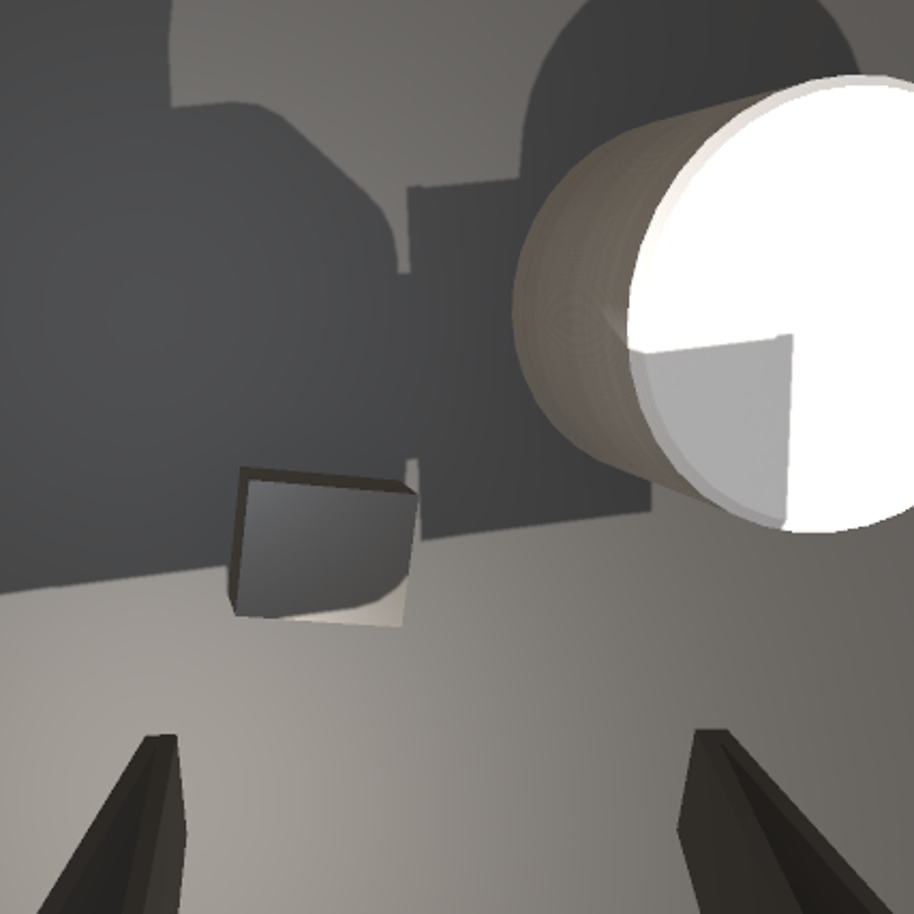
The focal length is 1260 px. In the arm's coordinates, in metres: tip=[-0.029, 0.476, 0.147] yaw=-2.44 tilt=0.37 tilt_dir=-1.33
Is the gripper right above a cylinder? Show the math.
Cylinder: at (786, 300)
Where the gripper would land: (347, 646)
Error right in the image ≈ 0.040 m
Error up in the image ≈ 0.049 m
Image right, in the arm's axes = (cos(yaw), sin(yaw)) = (cos(-2.44), sin(-2.44)) = (-0.764, -0.645)
Image up, in the arm's axes = (-sin(yaw), cos(yaw)) = (0.645, -0.764)
Move = error right * image right + error up * image up = 0.040 * (-0.764, -0.645) + 0.049 * (0.645, -0.764) = (0.001, -0.063) m
Target = tip + move = (-0.029, 0.476) + (0.001, -0.063) = (-0.028, 0.413) m
Distance to move = sqrt(0.001^2 + (-0.063)^2) = 0.063 m
Lined up (within 0.02 m)? 0.063 >= 0.02, so no
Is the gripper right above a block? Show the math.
Block: at (322, 546)
Where the gripper would land: (347, 646)
Error right in the image ≈ -0.005 m
Error up in the image ≈ 0.017 m
Image right, in the arm's axes = (cos(yaw), sin(yaw)) = (cos(-2.44), sin(-2.44)) = (-0.764, -0.645)
Image up, in the arm's axes = (-sin(yaw), cos(yaw)) = (0.645, -0.764)
Move = error right * image right + error up * image up = -0.005 * (-0.764, -0.645) + 0.017 * (0.645, -0.764) = (0.015, -0.010) m
Target = tip + move = (-0.029, 0.476) + (0.015, -0.010) = (-0.014, 0.466) m
Distance to move = sqrt(0.015^2 + (-0.010)^2) = 0.018 m
Lined up (within 0.02 m)? 0.018 < 0.02, so yes
